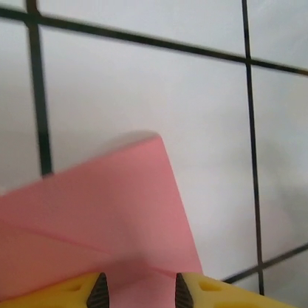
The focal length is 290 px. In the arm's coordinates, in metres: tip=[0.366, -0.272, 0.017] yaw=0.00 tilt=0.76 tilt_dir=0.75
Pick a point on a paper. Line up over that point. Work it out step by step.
Paper: at (85, 215)
Going straight down, the gripper lands at: (125, 278)
Offset right in the picture ≈ -0.015 m
Offset up in the picture ≈ 0.022 m
Picture right, in the arm's axes = (cos(yaw), sin(yaw)) = (cos(0.00), sin(0.00)) = (1.000, 0.000)
Picture up, in the arm's axes = (-sin(yaw), cos(yaw)) = (0.000, 1.000)
Move = offset right · picture right + offset up · picture up = -0.015 · (1.000, 0.000) + 0.022 · (0.000, 1.000) = (-0.015, 0.022) m
New position = tip + move = (0.366, -0.272) + (-0.015, 0.022) = (0.351, -0.250) m
Length of the move = √((-0.015)² + 0.022²) = 0.027 m
Lined up to begin with (within 0.02 m)? 0.027 ≥ 0.02, so no
